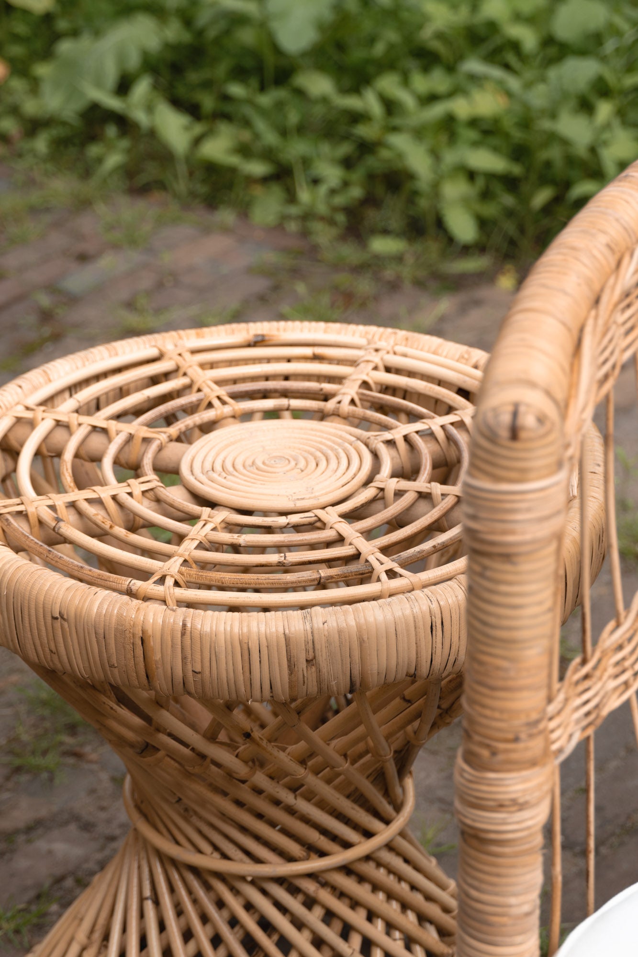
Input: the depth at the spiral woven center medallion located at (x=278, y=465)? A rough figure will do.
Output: 1.2m.
